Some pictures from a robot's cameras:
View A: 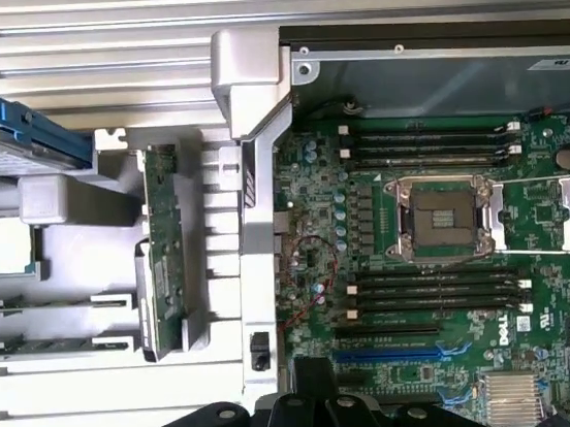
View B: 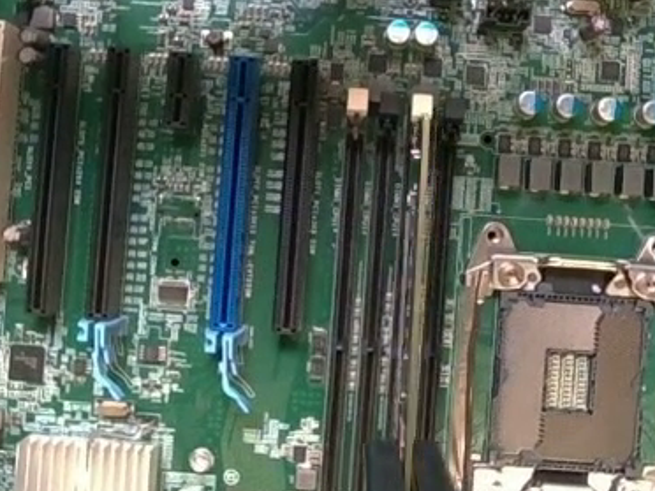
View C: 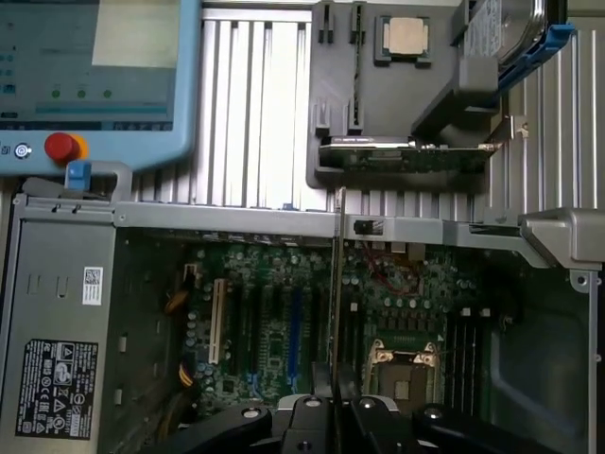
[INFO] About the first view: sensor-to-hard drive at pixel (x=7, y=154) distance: 27.2 cm
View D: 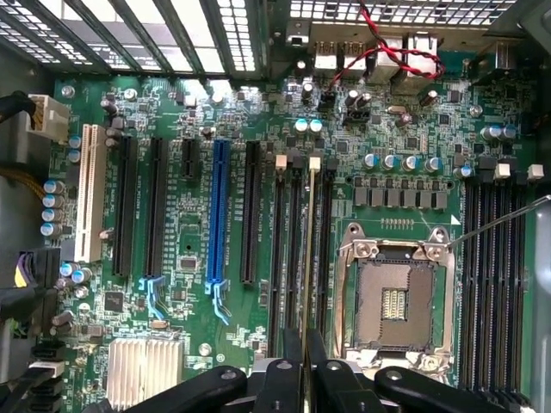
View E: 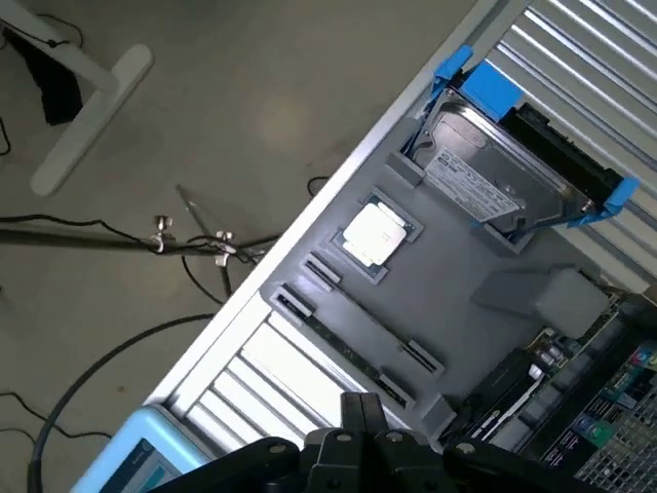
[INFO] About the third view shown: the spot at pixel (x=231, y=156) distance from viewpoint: 43.0 cm
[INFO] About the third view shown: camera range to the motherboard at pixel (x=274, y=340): 39.6 cm
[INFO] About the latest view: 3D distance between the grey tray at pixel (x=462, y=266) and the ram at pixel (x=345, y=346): 12.1 cm
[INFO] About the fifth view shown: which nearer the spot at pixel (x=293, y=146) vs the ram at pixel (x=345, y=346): the ram at pixel (x=345, y=346)
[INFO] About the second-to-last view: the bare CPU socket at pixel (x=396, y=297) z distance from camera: 22.0 cm
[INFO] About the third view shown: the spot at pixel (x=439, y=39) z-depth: 42.6 cm
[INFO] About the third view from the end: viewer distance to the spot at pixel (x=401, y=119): 42.0 cm
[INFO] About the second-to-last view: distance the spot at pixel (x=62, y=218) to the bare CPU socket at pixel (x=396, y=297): 22.5 cm
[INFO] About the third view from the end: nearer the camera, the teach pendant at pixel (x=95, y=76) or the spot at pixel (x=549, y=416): the spot at pixel (x=549, y=416)
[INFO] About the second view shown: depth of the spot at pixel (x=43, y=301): 22.9 cm
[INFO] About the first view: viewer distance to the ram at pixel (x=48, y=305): 35.4 cm
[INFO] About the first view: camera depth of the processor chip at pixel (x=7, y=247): 35.2 cm
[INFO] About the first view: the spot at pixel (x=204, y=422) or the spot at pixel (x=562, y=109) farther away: the spot at pixel (x=562, y=109)
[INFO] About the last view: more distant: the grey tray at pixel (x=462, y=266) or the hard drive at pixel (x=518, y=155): the grey tray
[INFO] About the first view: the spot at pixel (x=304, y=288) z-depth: 35.8 cm
